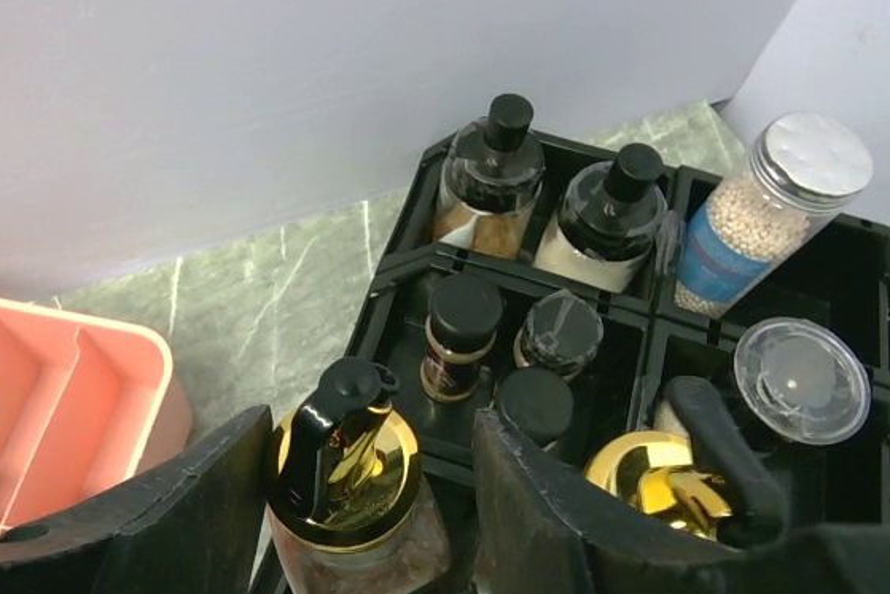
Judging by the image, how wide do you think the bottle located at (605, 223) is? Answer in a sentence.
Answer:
The breadth of the bottle located at (605, 223) is about 0.058 meters.
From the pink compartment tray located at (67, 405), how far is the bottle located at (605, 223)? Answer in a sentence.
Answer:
The real-world distance between the pink compartment tray located at (67, 405) and the bottle located at (605, 223) is approximately 0.325 meters.
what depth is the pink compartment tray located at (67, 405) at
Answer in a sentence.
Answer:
The range from the camera to the pink compartment tray located at (67, 405) is 0.357 meters.
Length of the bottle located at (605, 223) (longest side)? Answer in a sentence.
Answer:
Along its longest axis, the bottle located at (605, 223) measures 0.087 meters.
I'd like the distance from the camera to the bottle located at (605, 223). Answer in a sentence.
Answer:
By my estimate, the bottle located at (605, 223) is 0.355 meters from the camera.
